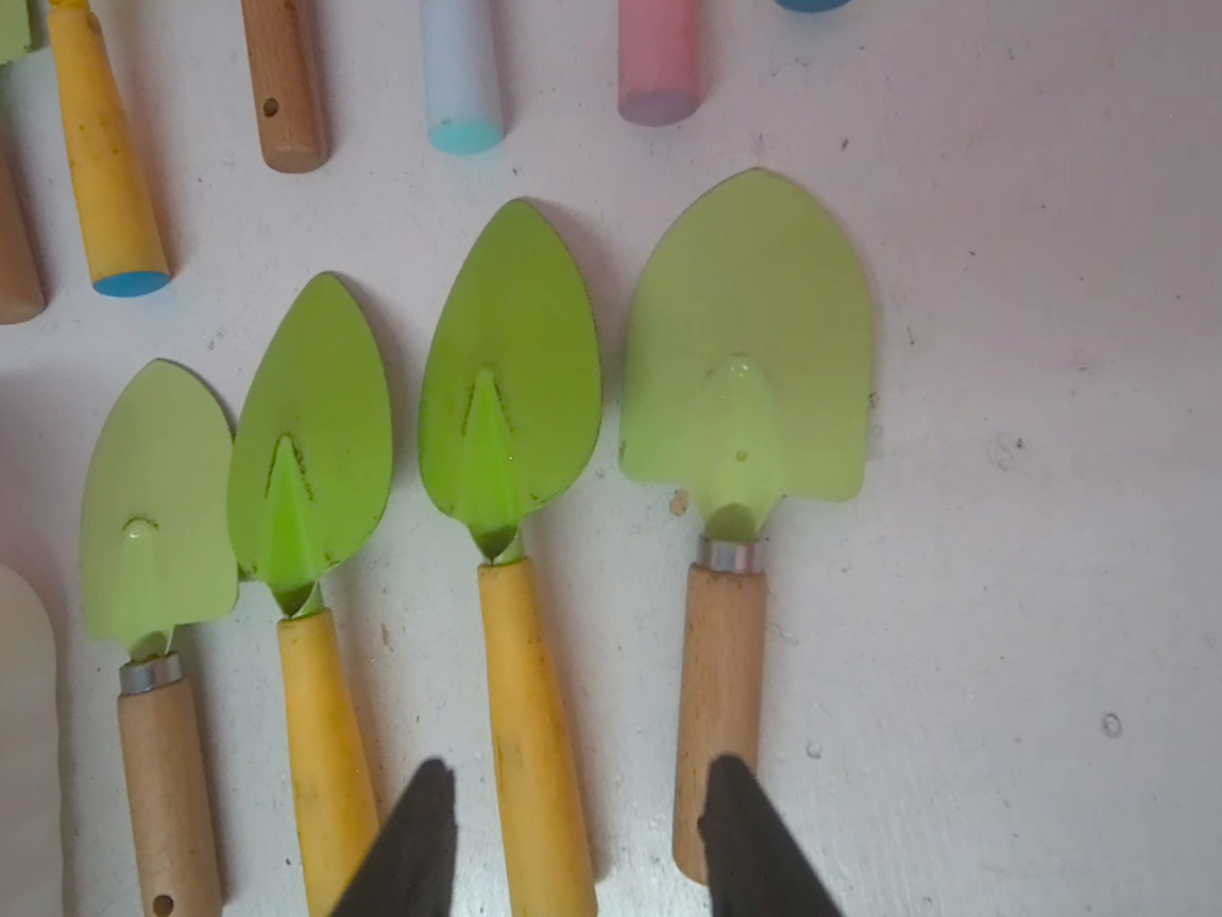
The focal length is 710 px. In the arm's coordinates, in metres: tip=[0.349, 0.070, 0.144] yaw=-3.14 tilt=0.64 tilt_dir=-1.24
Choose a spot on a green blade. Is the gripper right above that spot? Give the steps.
Green blade: pixel (514, 364)
Going straight down, the gripper lands at: (678, 629)
Offset right in the image ≈ -0.047 m
Offset up in the image ≈ 0.075 m
Image right, in the arm's axes = (cos(yaw), sin(yaw)) = (cos(-3.14), sin(-3.14)) = (-1.000, -0.002)
Image up, in the arm's axes = (-sin(yaw), cos(yaw)) = (0.002, -1.000)
Move = offset right * image right + offset up * image up = -0.047 * (-1.000, -0.002) + 0.075 * (0.002, -1.000) = (0.047, -0.075) m
Goal = tip + move = (0.349, 0.070) + (0.047, -0.075) = (0.396, -0.005) m
Distance to move = sqrt(0.047^2 + (-0.075)^2) = 0.089 m
Lined up (within 0.02 m)? 0.089 >= 0.02, so no
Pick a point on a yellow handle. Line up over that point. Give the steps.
Yellow handle: pixel (549, 869)
Going straight down, the gripper lands at: (678, 629)
Offset right in the image ≈ -0.035 m
Offset up in the image ≈ -0.061 m
Image right, in the arm's axes = (cos(yaw), sin(yaw)) = (cos(-3.14), sin(-3.14)) = (-1.000, -0.002)
Image up, in the arm's axes = (-sin(yaw), cos(yaw)) = (0.002, -1.000)
Move = offset right * image right + offset up * image up = -0.035 * (-1.000, -0.002) + (-0.061) * (0.002, -1.000) = (0.035, 0.061) m
Goal = tip + move = (0.349, 0.070) + (0.035, 0.061) = (0.384, 0.131) m
Distance to move = sqrt(0.035^2 + 0.061^2) = 0.070 m
Lined up before the move (within 0.02 m)? 0.070 >= 0.02, so no
